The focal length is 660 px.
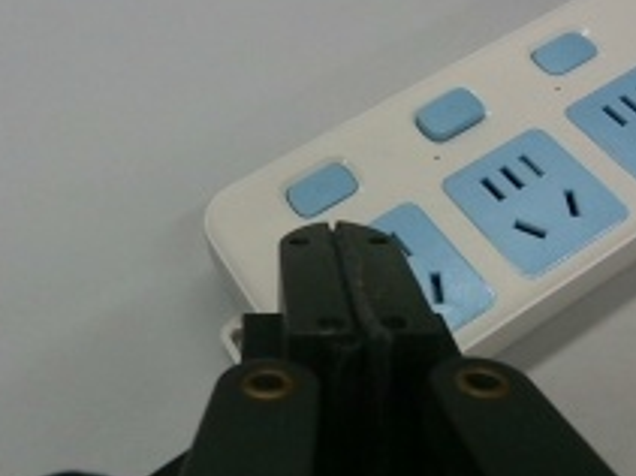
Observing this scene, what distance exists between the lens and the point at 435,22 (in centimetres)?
24.6

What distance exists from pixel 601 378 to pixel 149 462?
121mm

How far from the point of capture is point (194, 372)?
18.1cm

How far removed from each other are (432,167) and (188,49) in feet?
0.382

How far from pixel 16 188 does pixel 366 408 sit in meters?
0.175

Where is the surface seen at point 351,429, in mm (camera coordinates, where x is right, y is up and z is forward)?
(4, -24, 81)

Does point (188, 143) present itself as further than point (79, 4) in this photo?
No

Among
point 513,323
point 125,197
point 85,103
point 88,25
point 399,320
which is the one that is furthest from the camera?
point 88,25

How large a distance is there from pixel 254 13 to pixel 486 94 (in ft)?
0.351

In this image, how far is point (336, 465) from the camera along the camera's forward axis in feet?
0.266

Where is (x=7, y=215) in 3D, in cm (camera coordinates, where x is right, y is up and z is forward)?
(-10.2, 0.7, 20.9)

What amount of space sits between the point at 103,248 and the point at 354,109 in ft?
0.313

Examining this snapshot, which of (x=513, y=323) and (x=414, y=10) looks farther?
(x=414, y=10)

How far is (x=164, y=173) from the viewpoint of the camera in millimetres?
215

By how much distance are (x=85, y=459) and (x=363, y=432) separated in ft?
0.380

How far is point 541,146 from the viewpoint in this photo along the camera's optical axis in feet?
0.587

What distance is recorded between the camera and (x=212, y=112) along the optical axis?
228 mm

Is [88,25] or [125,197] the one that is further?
[88,25]

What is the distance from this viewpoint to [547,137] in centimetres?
18.0

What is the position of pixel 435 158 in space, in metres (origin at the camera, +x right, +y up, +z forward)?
(0.031, 0.022, 0.178)

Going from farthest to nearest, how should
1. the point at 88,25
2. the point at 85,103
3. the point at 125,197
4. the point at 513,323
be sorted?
the point at 88,25 > the point at 85,103 > the point at 125,197 > the point at 513,323

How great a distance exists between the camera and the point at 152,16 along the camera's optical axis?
0.834 feet

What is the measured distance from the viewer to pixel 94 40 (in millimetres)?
248
